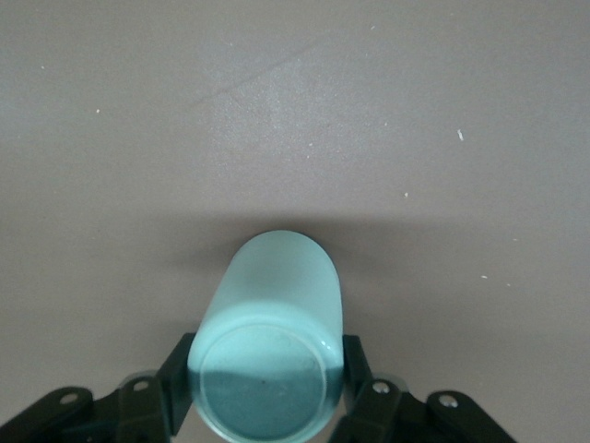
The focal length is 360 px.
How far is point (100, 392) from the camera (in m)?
0.217
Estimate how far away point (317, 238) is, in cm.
20.1
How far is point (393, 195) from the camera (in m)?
0.196
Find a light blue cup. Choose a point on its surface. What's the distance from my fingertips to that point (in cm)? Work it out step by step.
Where the fingertips would meet: at (273, 352), depth ≈ 16.4 cm
Light blue cup: at (265, 357), depth ≈ 12.2 cm
Forward = object depth - fingertip depth = 12.2 - 16.4 = -4.2 cm
Right of the fingertips ≈ 0.0 cm
Down from the fingertips ≈ -1.3 cm
Total distance = sqrt(forward^2 + right^2 + down^2) = sqrt((-4.2)^2 + 0.0^2 + (-1.3)^2) = 4.4 cm
